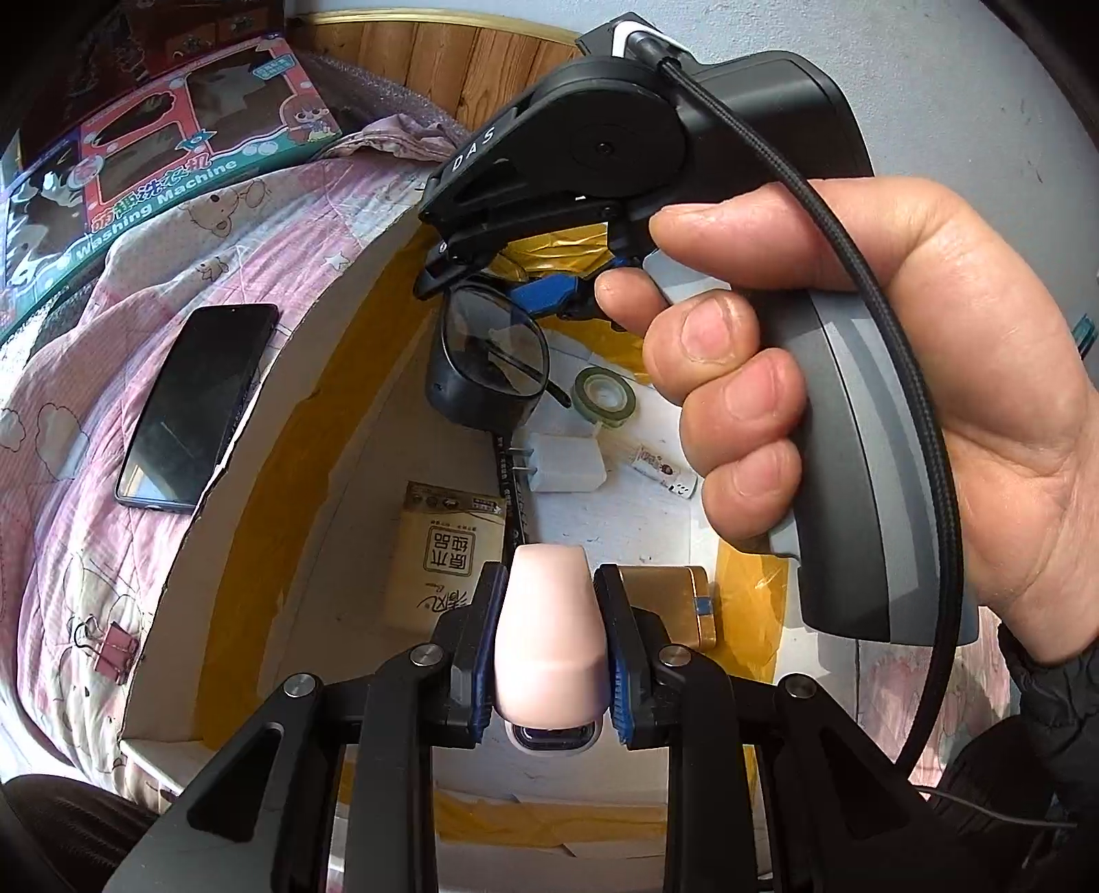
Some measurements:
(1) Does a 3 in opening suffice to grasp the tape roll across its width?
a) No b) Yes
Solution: b
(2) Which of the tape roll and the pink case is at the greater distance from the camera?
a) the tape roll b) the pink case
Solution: a
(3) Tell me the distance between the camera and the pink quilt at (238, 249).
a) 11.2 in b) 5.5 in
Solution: a
